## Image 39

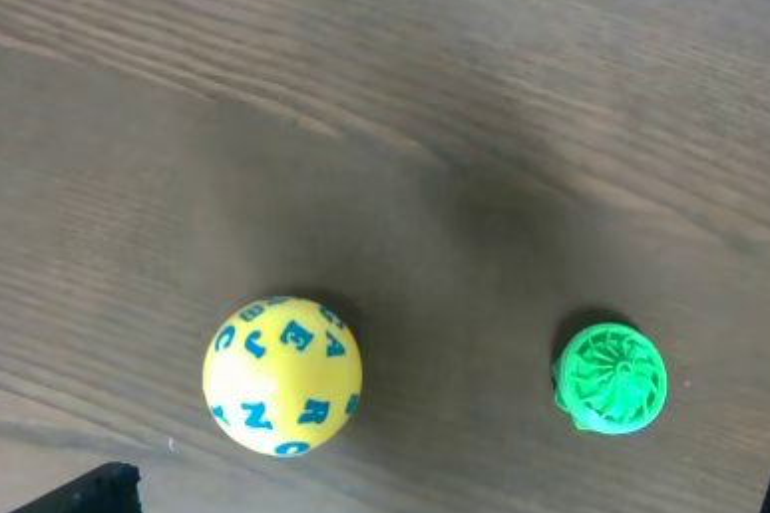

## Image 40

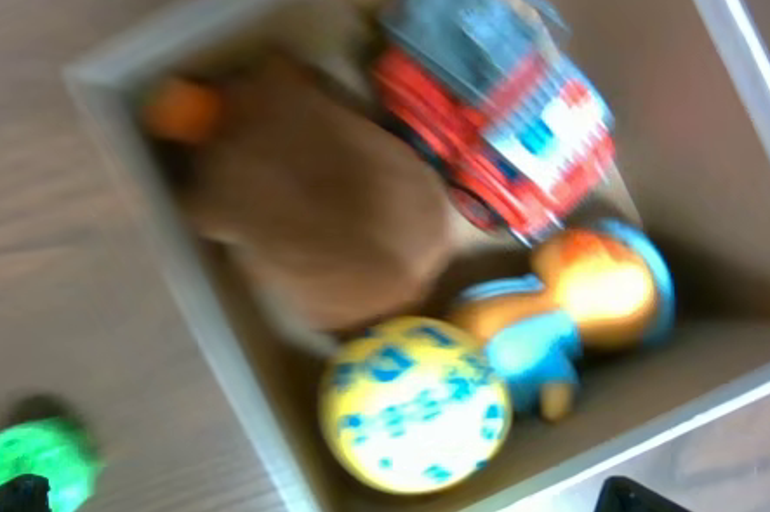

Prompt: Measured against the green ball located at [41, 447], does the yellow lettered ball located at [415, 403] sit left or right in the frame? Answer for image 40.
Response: right

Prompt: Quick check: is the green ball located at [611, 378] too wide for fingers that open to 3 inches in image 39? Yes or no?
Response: no

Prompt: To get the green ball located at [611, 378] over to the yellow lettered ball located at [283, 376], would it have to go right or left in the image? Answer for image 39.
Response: left

